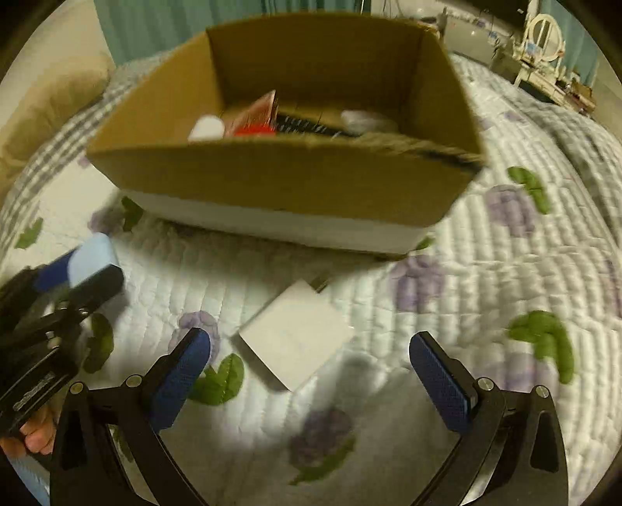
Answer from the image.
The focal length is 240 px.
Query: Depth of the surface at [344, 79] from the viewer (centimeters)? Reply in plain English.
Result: The surface at [344, 79] has a depth from the camera of 19.3 cm.
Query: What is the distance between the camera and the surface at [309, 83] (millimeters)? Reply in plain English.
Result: From the viewpoint of this photo, the surface at [309, 83] is 206 mm away.
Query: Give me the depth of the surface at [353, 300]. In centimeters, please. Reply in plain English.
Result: The surface at [353, 300] appears at a camera distance of 15.3 cm.
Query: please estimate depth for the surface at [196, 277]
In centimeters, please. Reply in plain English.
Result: The estimated depth of the surface at [196, 277] from the camera is 16.2 cm.
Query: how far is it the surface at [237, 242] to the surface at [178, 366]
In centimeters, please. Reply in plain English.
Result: A straight line from the surface at [237, 242] to the surface at [178, 366] would be 11.3 cm long.
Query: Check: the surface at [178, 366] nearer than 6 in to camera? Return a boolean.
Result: True
